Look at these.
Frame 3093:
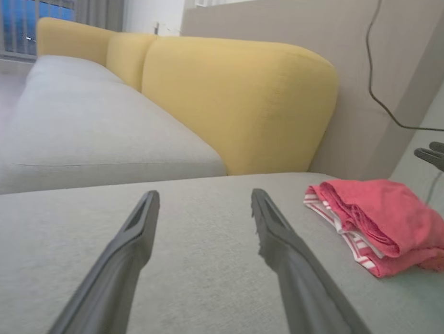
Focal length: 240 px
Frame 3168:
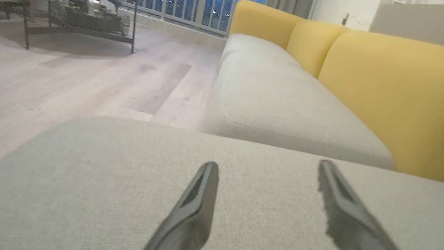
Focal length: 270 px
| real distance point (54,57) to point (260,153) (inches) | 66.4 |
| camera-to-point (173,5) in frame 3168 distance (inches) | 134.1 |
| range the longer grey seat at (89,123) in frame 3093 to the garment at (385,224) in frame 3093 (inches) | 26.0 |
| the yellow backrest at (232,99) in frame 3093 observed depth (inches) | 28.2 |
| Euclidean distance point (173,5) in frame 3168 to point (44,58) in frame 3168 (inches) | 83.2 |
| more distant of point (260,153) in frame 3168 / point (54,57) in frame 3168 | point (54,57) in frame 3168 |
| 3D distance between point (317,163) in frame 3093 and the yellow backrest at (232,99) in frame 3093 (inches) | 14.2 |
